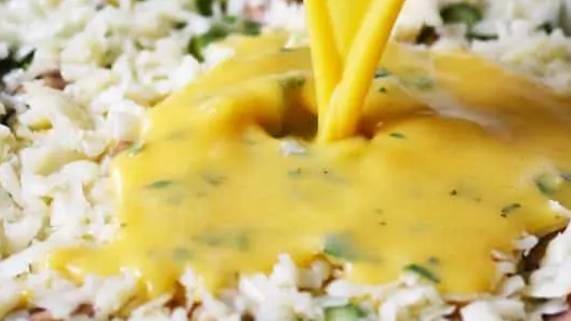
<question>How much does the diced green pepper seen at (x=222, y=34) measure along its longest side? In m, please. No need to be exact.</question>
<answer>0.02 metres</answer>
